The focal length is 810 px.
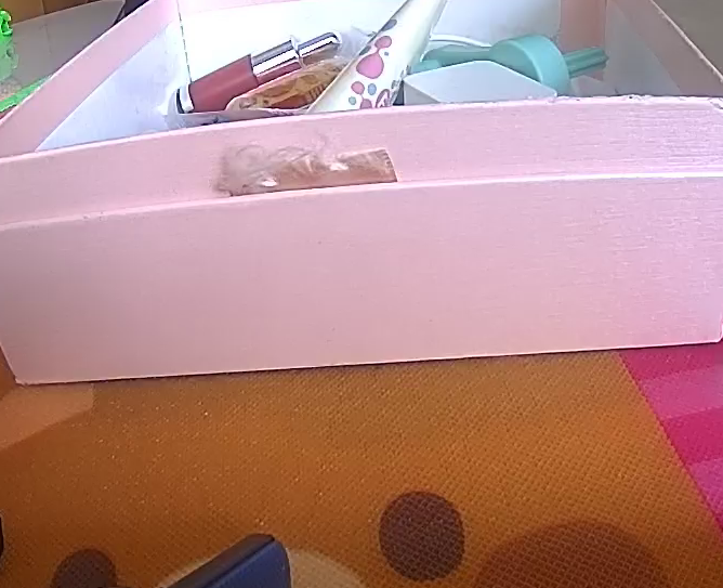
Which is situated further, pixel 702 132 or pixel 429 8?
pixel 429 8

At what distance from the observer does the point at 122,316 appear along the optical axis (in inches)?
8.17

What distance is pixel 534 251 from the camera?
0.616 feet

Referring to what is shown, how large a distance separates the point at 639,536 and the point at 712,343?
0.070m

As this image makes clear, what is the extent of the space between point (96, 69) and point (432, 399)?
0.177 meters

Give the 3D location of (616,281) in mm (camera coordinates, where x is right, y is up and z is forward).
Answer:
(62, 4, 190)

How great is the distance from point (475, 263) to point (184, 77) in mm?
223

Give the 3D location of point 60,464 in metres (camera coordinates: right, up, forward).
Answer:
(-0.080, -0.042, 0.197)

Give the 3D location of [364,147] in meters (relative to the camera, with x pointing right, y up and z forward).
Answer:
(0.000, 0.033, 0.179)

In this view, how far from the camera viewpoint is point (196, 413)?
0.206 m

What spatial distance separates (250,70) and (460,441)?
0.224 metres

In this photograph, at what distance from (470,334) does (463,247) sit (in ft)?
0.083

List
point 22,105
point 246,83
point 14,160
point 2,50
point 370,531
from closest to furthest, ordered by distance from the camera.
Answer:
point 370,531 < point 14,160 < point 22,105 < point 246,83 < point 2,50

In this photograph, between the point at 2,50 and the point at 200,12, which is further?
the point at 2,50

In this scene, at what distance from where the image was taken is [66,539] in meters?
0.175

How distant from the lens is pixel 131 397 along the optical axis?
0.214 m

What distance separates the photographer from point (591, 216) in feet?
0.593

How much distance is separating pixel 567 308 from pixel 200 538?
0.340ft

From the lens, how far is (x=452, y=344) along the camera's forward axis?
0.205 meters

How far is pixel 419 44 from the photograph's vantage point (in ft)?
0.813

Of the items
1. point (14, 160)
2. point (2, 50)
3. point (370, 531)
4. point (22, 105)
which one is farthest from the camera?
point (2, 50)

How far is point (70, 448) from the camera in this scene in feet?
0.662

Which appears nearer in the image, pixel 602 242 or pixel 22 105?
pixel 602 242
